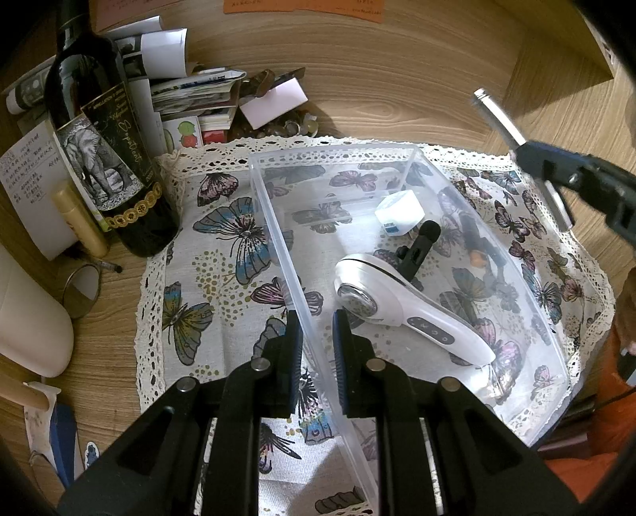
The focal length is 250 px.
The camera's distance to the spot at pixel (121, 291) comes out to 0.181 metres.
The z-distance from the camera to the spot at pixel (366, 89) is 0.303 metres.
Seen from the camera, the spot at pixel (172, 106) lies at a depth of 0.158 metres.
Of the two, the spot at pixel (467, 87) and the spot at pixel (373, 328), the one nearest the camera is the spot at pixel (373, 328).
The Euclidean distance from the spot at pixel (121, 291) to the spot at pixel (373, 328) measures 0.236 metres.
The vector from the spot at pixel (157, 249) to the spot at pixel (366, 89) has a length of 0.351 metres.
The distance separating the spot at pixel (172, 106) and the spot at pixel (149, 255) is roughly 0.144 metres.
